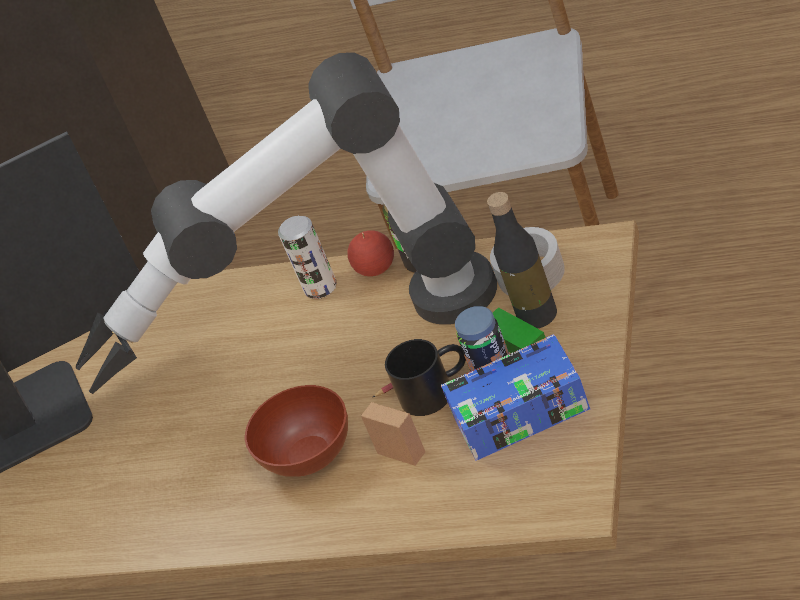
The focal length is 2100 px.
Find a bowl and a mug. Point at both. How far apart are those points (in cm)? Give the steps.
Bowl: pixel (298, 430), depth ~ 302.6 cm
Mug: pixel (420, 375), depth ~ 293.4 cm
Difference across the image ~ 19.3 cm
Depth difference = 302.6 - 293.4 = 9.2 cm
Straight-line distance = sqrt(difference across the image**2 + depth difference**2) = sqrt(19.3**2 + 9.2**2) = 21.4 cm
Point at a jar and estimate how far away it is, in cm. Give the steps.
Position in the image: (480, 337)
Opposite edges: (469, 308), (489, 362)
Apparent span = sqrt((489 - 469)**2 + (362 - 308)**2) = 58 px
Real span ~ 8.1 cm
Distance = focal length * real span / apparent span = 2100 * 8.1 / 58 = 293.3 cm
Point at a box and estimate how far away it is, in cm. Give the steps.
Position in the image: (393, 433)
Opposite edges: (381, 405), (406, 462)
Apparent span = sqrt((406 - 381)**2 + (462 - 405)**2) = 62 px
Real span ~ 9.1 cm
Distance = focal length * real span / apparent span = 2100 * 9.1 / 62 = 308.2 cm
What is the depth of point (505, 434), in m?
2.883
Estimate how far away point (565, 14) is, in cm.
425.3
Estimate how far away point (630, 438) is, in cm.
407.9
